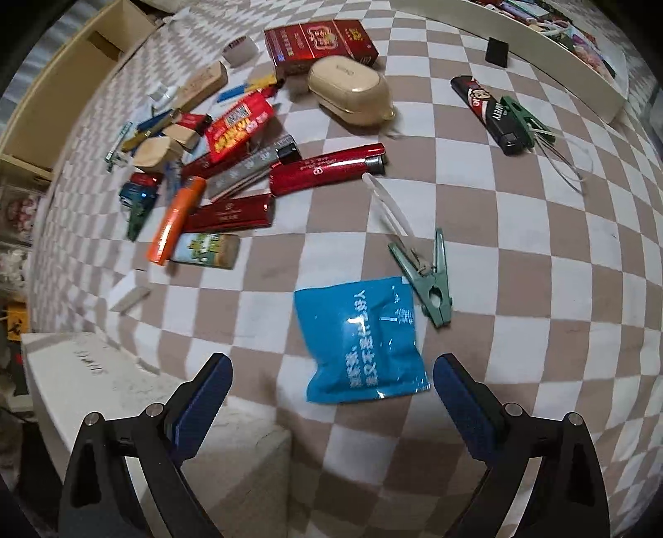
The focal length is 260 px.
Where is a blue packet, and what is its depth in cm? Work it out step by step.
Location: (357, 327)
Endpoints: (354, 282), (369, 399)
Span in pixels = √((369 - 354)² + (399 - 282)²) = 118 px
Actual span ≈ 6.4 cm
Distance = focal length · actual span / span in pixels = 260 · 6.4 / 118 = 14.1 cm
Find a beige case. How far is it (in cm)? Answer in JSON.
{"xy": [346, 86], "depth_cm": 13.0}
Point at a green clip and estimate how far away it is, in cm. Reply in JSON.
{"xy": [431, 286], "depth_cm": 13.0}
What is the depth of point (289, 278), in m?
0.157
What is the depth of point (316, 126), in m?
0.171
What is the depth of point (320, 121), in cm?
17.0
